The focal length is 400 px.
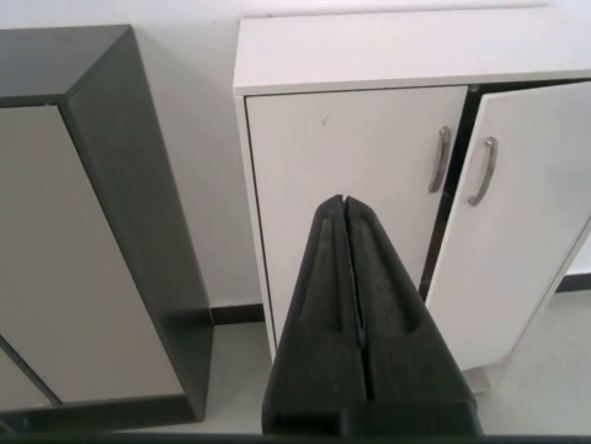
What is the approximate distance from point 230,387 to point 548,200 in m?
0.793

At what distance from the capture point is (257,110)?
1.481 ft

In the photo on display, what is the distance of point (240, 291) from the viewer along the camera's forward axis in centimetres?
103.4

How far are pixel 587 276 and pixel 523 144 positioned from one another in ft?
2.876

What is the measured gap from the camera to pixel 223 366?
100.7 cm

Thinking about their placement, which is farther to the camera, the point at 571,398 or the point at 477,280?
the point at 571,398

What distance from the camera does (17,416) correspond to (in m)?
0.833

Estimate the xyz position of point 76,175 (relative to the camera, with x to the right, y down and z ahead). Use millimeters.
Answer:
(-261, -55, 488)

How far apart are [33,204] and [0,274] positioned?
0.488 ft

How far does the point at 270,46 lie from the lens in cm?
52.9

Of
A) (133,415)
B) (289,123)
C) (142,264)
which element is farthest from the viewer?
(133,415)

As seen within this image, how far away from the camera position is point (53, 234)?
0.538 metres

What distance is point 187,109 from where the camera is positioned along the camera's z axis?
72.2 cm

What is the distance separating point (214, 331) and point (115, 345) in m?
0.402

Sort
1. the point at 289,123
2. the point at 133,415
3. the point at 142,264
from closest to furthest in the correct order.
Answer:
the point at 289,123 < the point at 142,264 < the point at 133,415

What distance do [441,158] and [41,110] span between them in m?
0.463

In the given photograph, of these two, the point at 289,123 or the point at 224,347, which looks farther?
the point at 224,347

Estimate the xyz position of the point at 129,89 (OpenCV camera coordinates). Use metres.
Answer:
(-0.248, -0.198, 0.610)

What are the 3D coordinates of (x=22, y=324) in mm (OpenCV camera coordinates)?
(-432, 164, 644)

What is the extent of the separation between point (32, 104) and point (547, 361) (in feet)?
3.878

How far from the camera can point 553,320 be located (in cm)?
106.9

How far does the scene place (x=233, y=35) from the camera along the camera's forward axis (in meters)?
0.652

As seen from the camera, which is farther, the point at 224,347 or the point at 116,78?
the point at 224,347
